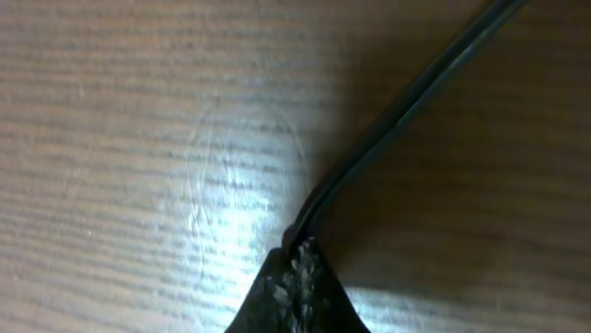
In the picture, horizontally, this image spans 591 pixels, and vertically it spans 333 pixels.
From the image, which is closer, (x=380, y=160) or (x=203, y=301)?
(x=380, y=160)

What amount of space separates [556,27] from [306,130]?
0.181 ft

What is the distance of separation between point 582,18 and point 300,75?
0.187 feet

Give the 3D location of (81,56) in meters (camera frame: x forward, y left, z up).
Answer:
(0.099, 0.057, 0.029)

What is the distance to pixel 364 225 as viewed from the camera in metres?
0.094

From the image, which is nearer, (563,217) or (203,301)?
(563,217)

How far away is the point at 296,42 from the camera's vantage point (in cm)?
8.6

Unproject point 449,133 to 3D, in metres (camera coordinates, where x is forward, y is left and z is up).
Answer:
(0.084, -0.034, 0.007)

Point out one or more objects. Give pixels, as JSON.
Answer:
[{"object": "thin black cable", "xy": [434, 69]}]

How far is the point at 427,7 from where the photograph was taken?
7.9cm

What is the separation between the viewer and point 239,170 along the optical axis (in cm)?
9.7

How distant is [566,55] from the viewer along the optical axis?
0.075m

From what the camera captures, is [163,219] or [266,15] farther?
[163,219]

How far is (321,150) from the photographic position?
0.300 feet

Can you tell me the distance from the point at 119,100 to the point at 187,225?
0.038 metres

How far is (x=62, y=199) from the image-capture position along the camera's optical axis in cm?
11.3

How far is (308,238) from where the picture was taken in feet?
0.319

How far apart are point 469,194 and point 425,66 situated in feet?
0.100
